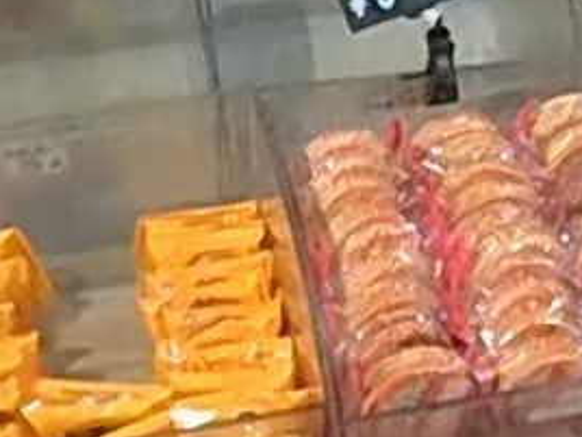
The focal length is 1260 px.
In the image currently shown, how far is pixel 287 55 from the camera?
123.8cm

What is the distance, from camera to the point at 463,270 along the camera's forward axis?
867 mm

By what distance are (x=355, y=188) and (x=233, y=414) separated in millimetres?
185

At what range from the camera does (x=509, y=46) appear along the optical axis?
4.036 ft

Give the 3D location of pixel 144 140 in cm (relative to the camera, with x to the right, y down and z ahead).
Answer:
(-12.6, -6.7, 108.8)

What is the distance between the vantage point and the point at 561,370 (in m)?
0.811

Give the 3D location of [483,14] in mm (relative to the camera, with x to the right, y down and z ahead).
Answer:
(187, -197, 1230)

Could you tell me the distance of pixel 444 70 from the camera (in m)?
0.927

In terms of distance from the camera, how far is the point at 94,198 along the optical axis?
110.0 cm

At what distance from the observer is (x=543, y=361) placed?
0.809 m

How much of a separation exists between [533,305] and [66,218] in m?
0.447

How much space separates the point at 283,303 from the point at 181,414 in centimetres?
12.7

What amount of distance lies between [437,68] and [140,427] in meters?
0.336

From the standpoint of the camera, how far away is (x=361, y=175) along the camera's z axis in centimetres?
91.6

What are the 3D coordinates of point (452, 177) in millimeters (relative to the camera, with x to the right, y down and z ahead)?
(118, -30, 915)

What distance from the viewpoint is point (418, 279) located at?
0.854 metres

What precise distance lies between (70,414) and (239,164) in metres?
0.248

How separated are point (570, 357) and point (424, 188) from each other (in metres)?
0.172
